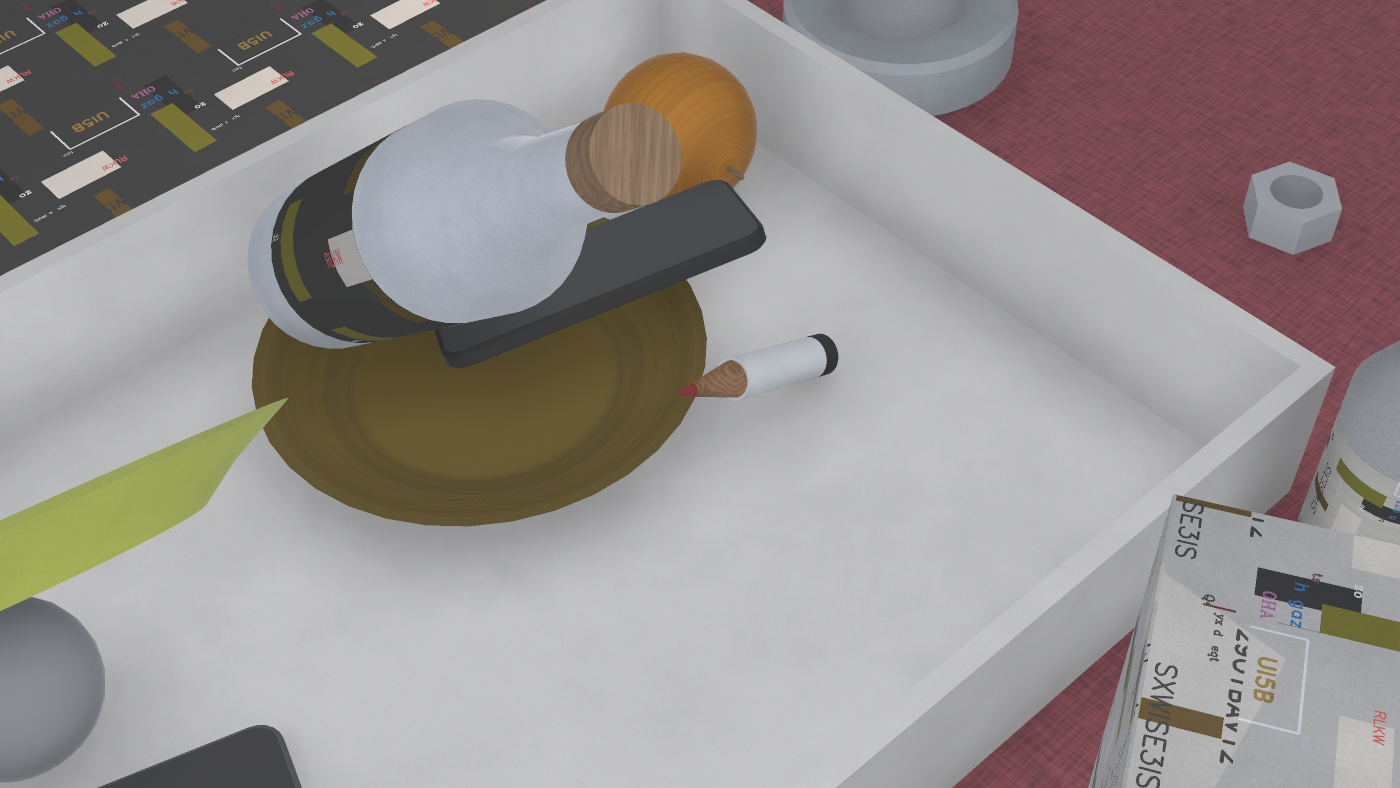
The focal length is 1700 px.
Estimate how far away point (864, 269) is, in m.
0.800
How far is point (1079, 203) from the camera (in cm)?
83.3
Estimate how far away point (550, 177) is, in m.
0.514
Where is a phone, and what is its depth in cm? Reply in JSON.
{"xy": [622, 268], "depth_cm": 73.6}
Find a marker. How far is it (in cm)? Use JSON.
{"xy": [767, 369], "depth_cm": 71.2}
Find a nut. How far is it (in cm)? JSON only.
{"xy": [1292, 208], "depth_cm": 79.7}
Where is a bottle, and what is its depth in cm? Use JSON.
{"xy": [451, 219], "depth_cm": 56.0}
